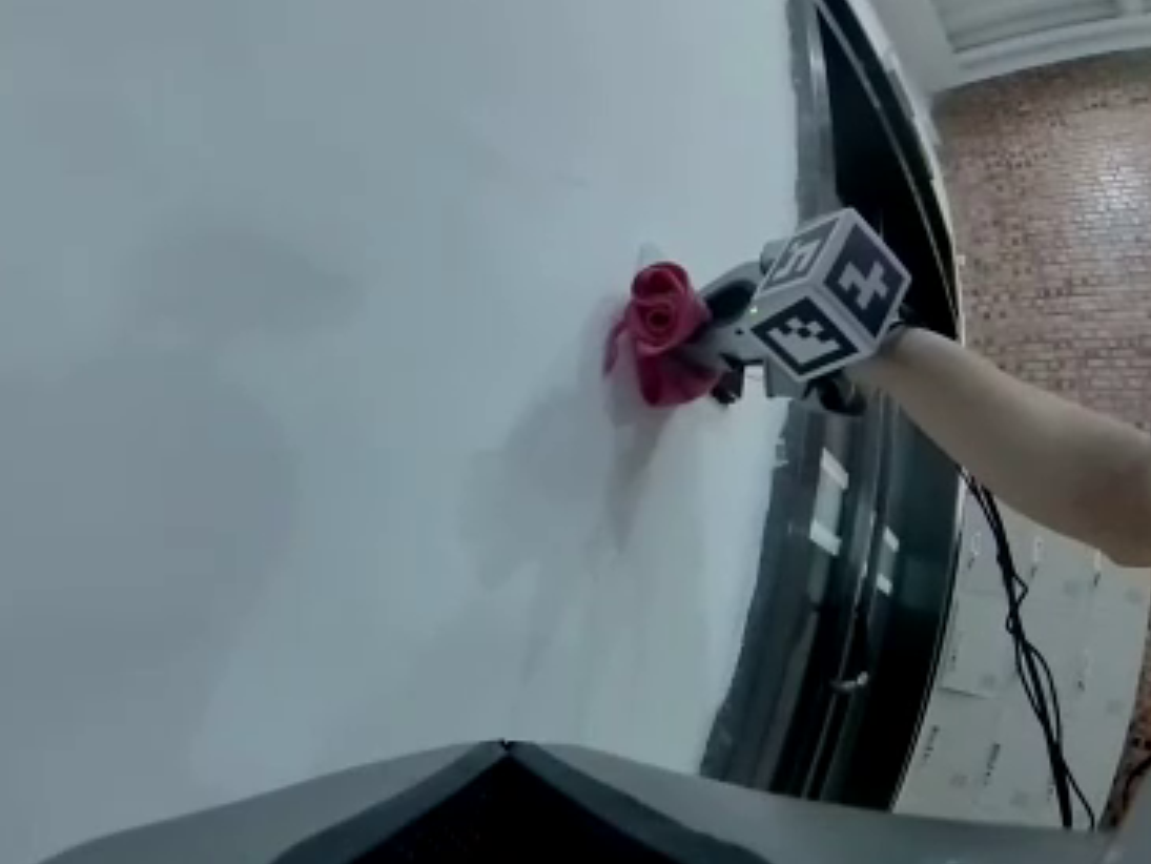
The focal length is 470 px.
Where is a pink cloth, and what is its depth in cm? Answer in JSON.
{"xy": [660, 316], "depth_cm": 35.3}
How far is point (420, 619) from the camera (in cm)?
29.0
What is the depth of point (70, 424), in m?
0.180
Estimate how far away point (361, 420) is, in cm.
26.4
